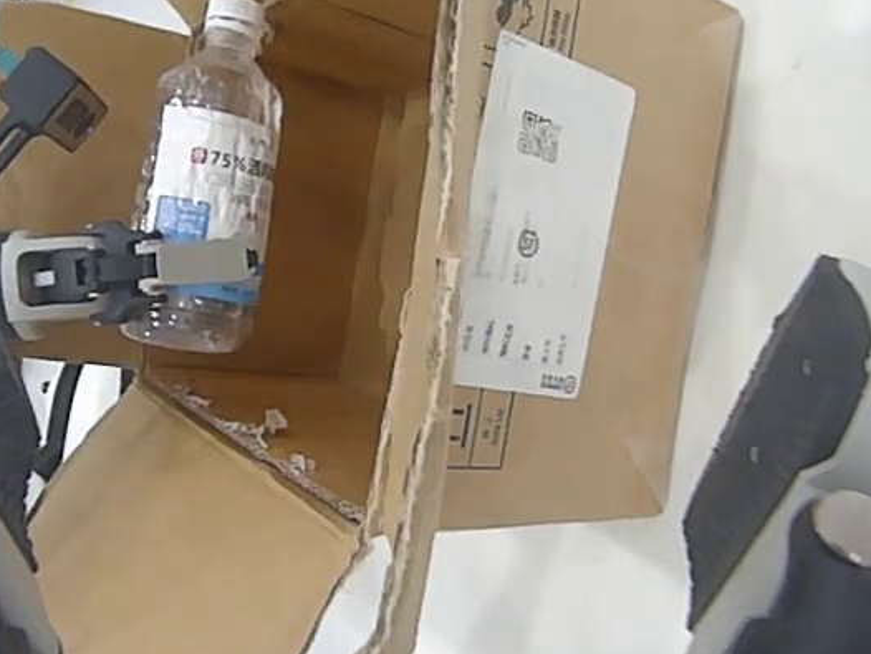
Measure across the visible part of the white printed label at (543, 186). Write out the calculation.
Real size ≈ 12.8 cm
Edge pixels: (505, 390), (568, 58)
Size in pixels = √((568 - 505)² + (390 - 58)²) = 338 px
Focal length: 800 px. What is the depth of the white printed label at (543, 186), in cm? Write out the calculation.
Depth = focal length · real size / size in pixels = 800 · 12.8 / 338 = 30.3 cm
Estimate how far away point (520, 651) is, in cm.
42.5
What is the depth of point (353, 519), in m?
0.301
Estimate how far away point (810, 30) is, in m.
0.325
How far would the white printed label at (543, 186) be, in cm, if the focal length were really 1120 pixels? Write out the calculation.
Depth = focal length · real size / size in pixels = 1120 · 12.8 / 338 = 42.4 cm
